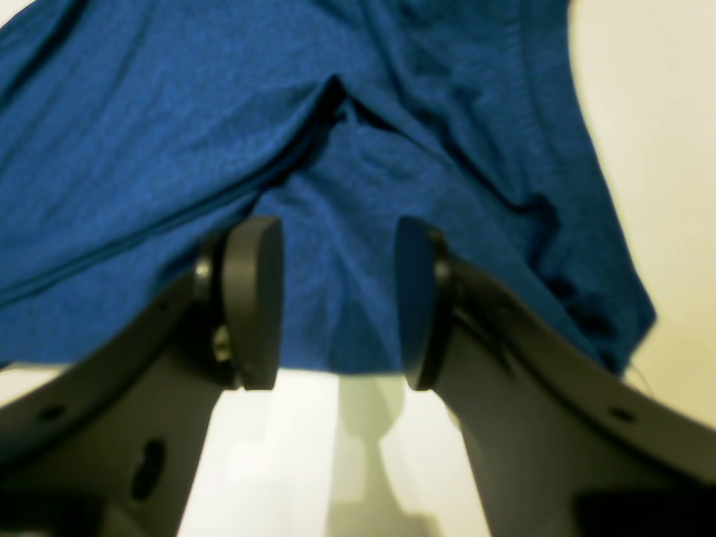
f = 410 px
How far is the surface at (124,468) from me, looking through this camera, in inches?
about 2.4 in
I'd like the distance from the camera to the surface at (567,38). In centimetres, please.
about 15.9 cm
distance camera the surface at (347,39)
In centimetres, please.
about 20.2 cm
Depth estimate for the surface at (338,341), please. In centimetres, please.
about 16.0 cm
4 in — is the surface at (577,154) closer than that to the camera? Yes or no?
no
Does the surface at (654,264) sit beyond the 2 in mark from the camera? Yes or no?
yes
